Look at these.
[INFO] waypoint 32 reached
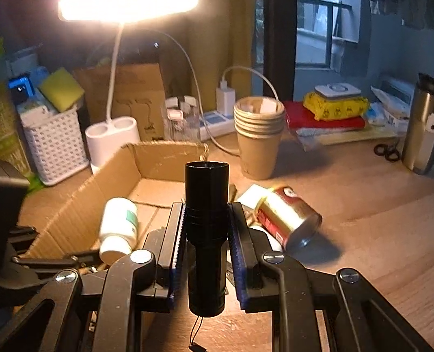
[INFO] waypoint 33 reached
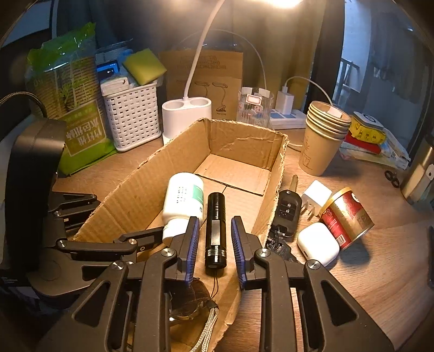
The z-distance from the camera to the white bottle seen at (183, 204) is 0.152 metres.
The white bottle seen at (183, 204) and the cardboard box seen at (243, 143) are 0.136 metres apart.
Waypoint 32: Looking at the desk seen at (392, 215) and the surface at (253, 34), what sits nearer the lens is the desk seen at (392, 215).
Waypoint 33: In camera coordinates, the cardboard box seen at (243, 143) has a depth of 0.239 metres.
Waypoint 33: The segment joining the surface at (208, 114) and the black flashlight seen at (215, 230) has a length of 0.214 metres.
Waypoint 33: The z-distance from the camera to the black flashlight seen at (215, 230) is 0.156 metres.
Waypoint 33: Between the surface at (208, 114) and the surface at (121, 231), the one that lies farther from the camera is the surface at (208, 114).
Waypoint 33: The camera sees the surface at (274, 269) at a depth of 0.063 metres.
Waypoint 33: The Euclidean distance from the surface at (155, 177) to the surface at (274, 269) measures 0.151 metres.
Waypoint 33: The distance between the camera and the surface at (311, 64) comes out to 0.284 metres.
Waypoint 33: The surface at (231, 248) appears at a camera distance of 0.162 metres.
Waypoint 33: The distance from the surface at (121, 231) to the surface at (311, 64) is 0.482 metres.
